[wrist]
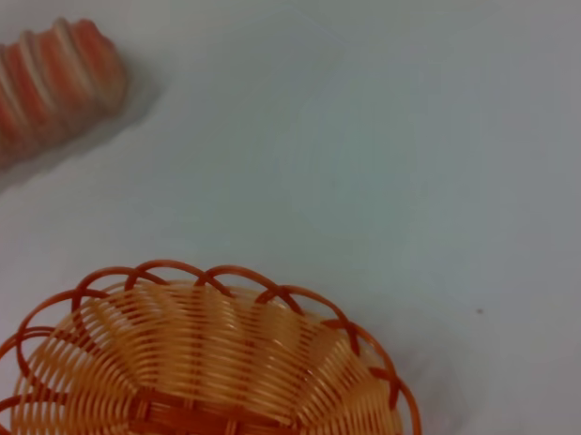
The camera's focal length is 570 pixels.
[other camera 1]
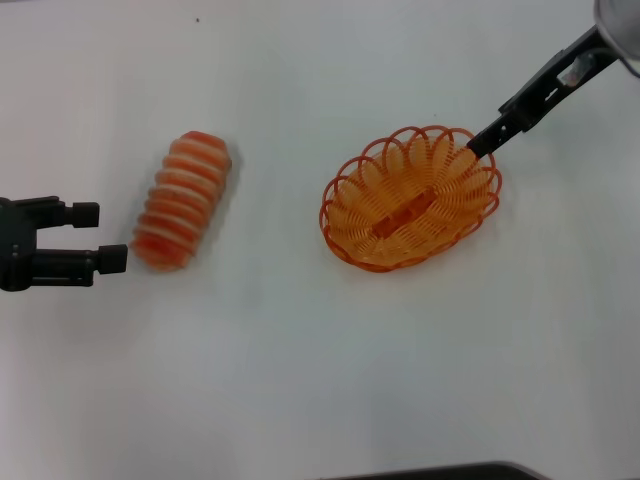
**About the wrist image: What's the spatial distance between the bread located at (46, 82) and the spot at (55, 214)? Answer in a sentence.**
Measured point to point, the bread located at (46, 82) and the spot at (55, 214) are 8.1 cm apart.

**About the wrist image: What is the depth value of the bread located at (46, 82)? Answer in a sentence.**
The camera sees the bread located at (46, 82) at a depth of 32.1 cm.

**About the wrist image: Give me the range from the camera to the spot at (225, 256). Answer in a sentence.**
In camera coordinates, the spot at (225, 256) has a depth of 32.3 cm.

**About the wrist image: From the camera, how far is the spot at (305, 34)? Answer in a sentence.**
The camera is separated from the spot at (305, 34) by 38.1 cm.

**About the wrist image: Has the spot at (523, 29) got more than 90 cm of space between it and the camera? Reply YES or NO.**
NO.

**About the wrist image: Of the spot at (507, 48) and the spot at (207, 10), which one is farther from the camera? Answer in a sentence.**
Between the spot at (207, 10) and the spot at (507, 48), the more distant from the lens is the spot at (207, 10).

